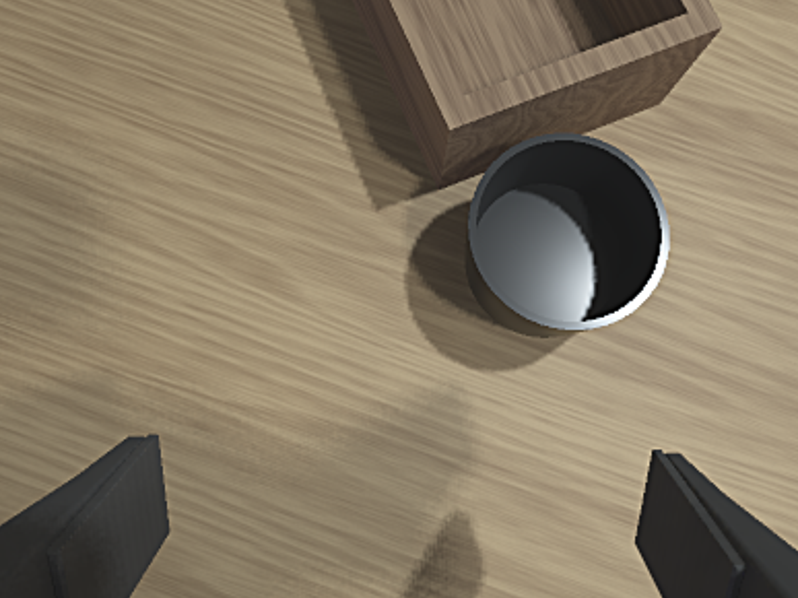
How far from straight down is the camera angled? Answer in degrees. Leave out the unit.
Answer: 12
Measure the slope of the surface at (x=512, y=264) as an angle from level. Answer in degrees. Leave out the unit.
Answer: 0
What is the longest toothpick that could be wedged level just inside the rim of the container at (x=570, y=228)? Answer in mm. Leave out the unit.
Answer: 38
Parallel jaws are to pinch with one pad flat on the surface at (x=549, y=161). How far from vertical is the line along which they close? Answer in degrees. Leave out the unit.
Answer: 85
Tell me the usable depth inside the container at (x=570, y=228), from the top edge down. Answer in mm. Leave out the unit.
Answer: 19
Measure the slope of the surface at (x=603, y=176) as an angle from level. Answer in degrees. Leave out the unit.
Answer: 85
